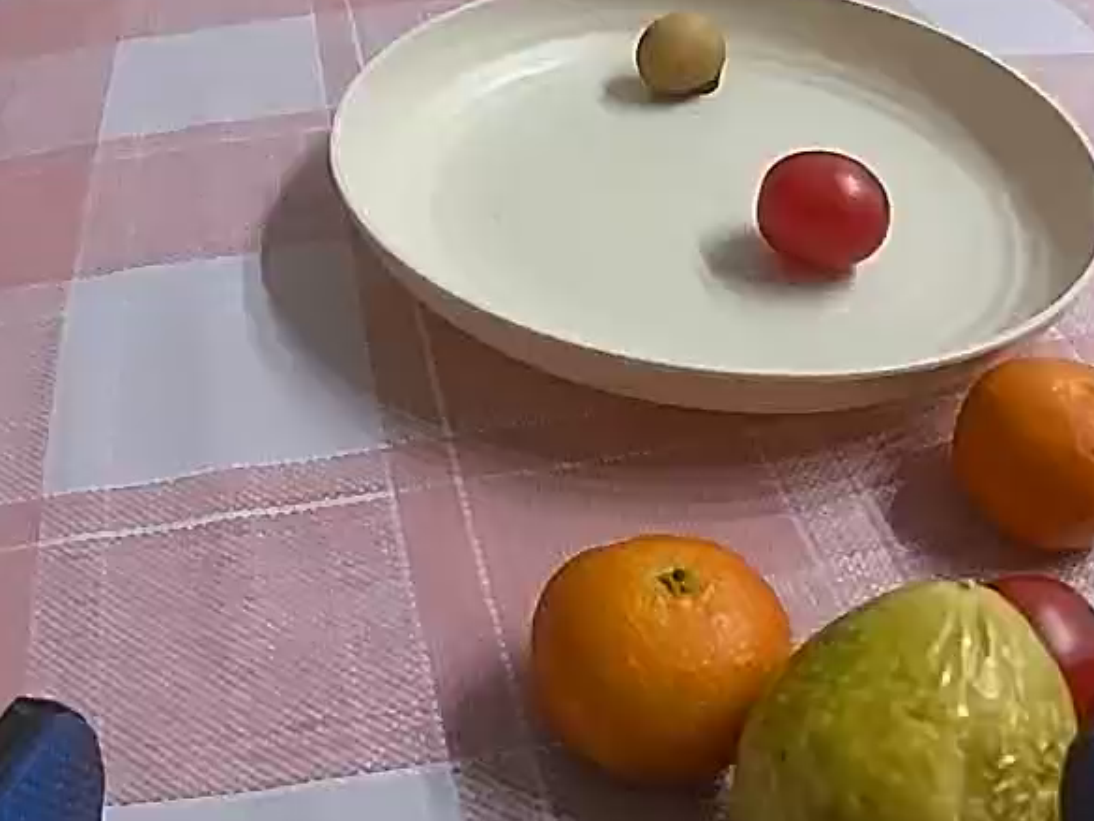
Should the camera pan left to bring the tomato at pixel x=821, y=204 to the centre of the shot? no
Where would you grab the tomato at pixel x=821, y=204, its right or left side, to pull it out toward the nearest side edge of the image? right
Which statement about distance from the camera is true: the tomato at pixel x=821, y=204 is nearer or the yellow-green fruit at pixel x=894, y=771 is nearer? the yellow-green fruit is nearer
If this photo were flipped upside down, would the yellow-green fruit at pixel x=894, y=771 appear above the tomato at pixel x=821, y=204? yes
